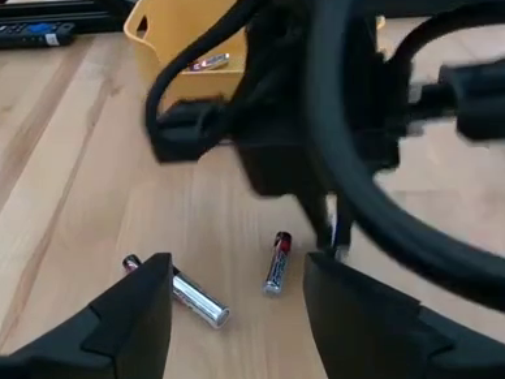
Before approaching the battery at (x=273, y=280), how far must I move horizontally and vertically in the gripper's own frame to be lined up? Right: 3.0 centimetres, then down: 7.2 centimetres
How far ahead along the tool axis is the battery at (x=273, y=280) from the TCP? 11.0 centimetres
